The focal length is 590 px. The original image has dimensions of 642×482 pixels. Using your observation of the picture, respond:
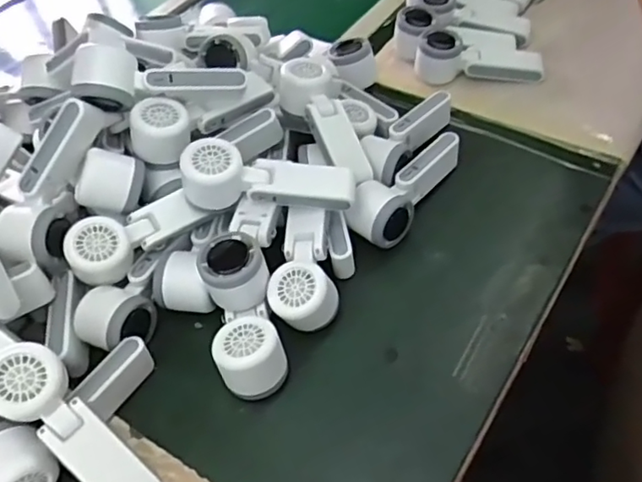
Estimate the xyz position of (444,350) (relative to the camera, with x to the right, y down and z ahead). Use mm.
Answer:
(114, 101, 542)

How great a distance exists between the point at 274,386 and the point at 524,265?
28.0 cm

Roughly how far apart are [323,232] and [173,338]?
0.182 metres

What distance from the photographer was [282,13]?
1209mm

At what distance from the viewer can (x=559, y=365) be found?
4.079ft

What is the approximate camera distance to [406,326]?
0.560m

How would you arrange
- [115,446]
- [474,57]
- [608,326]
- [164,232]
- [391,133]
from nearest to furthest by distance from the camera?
[115,446] < [164,232] < [391,133] < [474,57] < [608,326]

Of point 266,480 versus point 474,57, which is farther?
point 474,57

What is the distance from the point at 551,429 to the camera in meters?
1.234

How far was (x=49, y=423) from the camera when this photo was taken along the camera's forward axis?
48.0cm

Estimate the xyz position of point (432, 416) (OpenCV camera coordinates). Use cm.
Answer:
(9.6, 15.1, 50.6)

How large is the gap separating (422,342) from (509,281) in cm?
11.9

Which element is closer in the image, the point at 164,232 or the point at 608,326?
the point at 164,232

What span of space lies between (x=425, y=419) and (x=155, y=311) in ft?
0.911

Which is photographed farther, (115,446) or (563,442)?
(563,442)

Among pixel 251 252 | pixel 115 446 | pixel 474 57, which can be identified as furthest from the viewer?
pixel 474 57

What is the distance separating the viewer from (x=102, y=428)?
1.603 ft

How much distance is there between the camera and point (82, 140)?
1.918 feet

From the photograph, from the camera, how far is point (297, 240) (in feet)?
1.897

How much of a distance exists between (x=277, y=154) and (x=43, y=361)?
324mm

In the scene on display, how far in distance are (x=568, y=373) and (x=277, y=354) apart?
905 millimetres

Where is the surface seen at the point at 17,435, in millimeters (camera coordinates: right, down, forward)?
(-242, 155, 487)

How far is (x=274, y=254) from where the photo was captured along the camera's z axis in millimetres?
584
